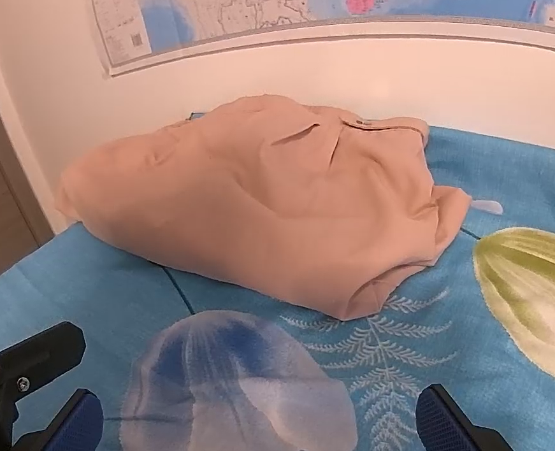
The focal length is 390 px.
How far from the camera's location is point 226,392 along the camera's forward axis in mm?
178

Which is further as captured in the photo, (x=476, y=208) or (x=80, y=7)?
(x=80, y=7)

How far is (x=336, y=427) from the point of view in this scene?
155 millimetres

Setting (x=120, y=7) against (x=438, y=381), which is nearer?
(x=438, y=381)

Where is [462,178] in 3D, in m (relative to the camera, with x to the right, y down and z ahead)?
(0.155, -0.044, 0.302)

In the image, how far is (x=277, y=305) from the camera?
0.23 meters

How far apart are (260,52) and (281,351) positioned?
1.020 ft

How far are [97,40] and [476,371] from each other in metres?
0.70

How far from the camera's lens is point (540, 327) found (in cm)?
18.0

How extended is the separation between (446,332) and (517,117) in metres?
0.19

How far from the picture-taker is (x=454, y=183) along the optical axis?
30.7 centimetres

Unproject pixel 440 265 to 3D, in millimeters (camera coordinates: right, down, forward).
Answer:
(109, 24, 244)

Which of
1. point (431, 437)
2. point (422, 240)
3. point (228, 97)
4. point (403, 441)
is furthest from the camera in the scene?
point (228, 97)

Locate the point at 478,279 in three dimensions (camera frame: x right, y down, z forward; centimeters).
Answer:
(12.9, 3.0, 22.5)

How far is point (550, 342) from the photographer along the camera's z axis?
17.0cm

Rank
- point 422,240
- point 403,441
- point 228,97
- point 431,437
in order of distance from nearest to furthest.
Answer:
1. point 431,437
2. point 403,441
3. point 422,240
4. point 228,97

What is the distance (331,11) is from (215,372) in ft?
1.02

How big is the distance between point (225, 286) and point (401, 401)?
13.7 cm

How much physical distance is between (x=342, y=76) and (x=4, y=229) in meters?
1.21

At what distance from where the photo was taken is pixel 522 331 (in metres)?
0.18

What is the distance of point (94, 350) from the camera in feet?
0.69

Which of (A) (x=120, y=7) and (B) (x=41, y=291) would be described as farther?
(A) (x=120, y=7)

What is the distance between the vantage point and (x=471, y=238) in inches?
10.41
